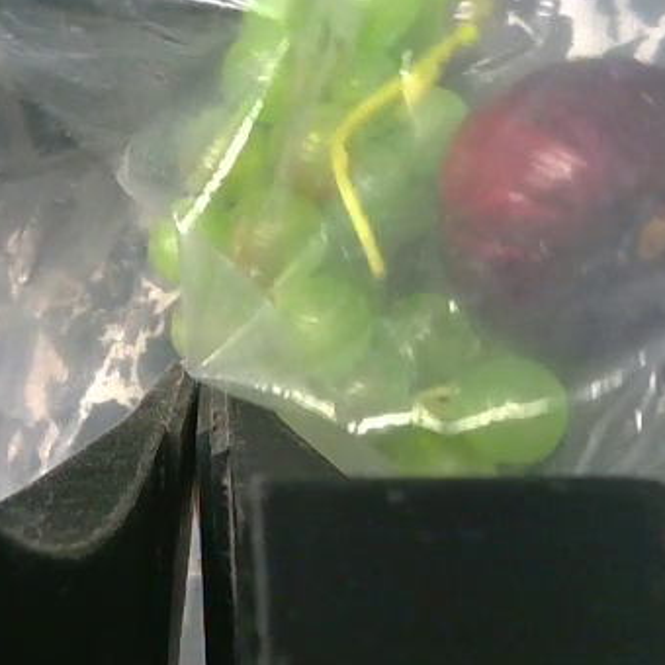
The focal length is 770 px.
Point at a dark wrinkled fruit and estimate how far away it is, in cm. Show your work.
Position in the image: (587, 184)
Endpoints: (576, 356), (596, 60)
Size in the image = sqrt((596 - 576)**2 + (356 - 60)**2) = 297 px
Actual size ~ 6.2 cm
Depth = focal length * actual size / size in the image = 770 * 6.2 / 297 = 16.1 cm
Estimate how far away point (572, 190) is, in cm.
15.6
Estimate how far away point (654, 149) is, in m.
0.152
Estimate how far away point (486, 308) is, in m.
0.167
